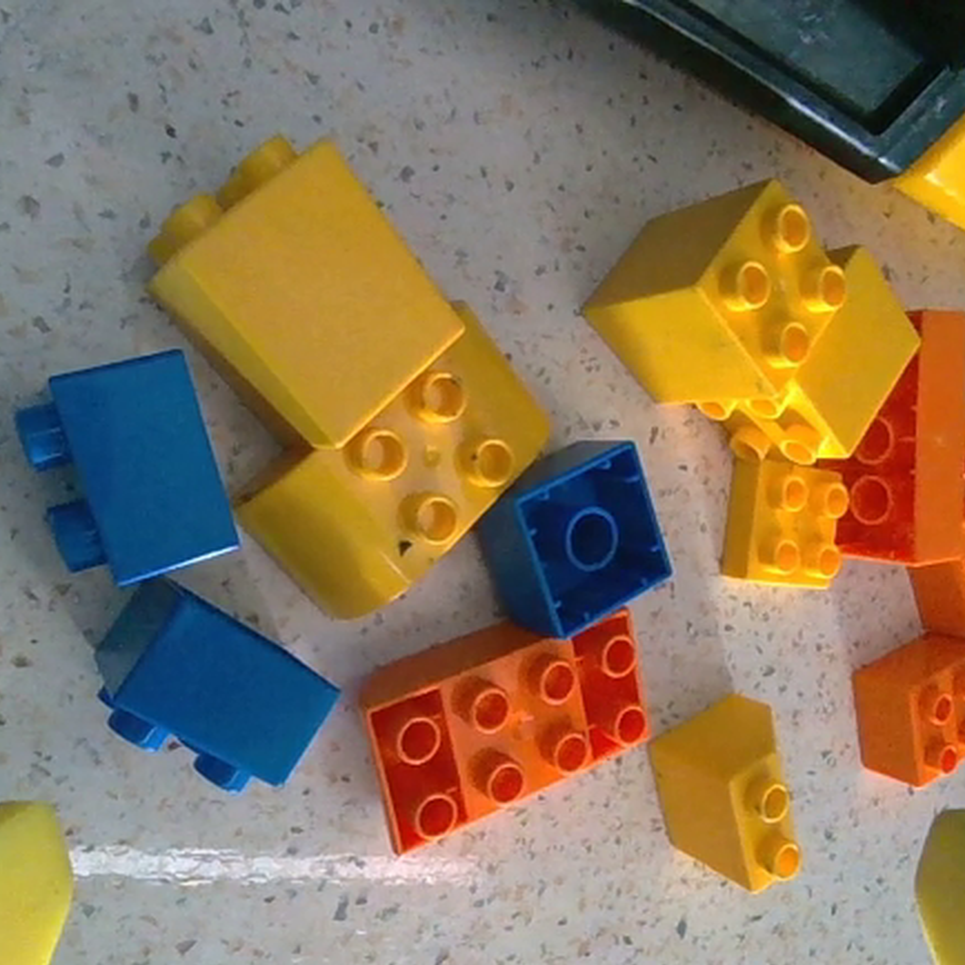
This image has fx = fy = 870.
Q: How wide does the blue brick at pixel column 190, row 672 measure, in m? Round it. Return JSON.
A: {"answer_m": 0.02}
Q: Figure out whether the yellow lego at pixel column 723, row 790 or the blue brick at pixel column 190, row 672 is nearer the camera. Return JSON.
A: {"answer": "blue brick"}
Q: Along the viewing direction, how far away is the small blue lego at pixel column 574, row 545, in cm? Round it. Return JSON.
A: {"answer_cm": 18}
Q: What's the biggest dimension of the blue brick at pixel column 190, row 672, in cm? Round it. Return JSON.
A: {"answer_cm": 4}
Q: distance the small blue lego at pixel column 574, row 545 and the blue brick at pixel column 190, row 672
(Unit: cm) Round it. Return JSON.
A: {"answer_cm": 8}
